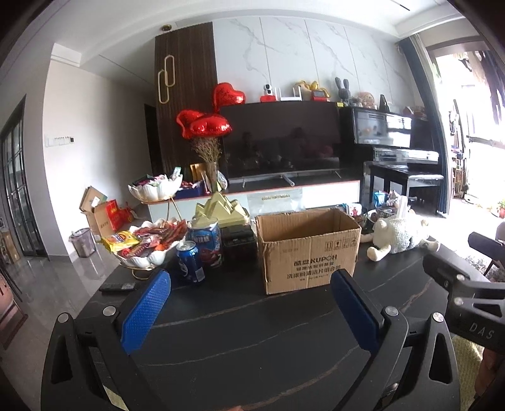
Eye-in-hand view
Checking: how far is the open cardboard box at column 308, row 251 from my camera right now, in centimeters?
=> Approximately 39.6 cm.
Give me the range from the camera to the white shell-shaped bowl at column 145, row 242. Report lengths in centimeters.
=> It's about 52.6 cm away.
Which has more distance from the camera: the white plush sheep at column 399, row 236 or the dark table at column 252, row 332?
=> The white plush sheep, it's more distant.
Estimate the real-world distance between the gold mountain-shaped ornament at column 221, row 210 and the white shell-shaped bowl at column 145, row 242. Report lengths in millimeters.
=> 274 mm
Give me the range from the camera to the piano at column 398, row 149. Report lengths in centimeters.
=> 133.0 cm or so.
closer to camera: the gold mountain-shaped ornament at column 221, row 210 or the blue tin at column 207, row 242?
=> The blue tin sits closer.
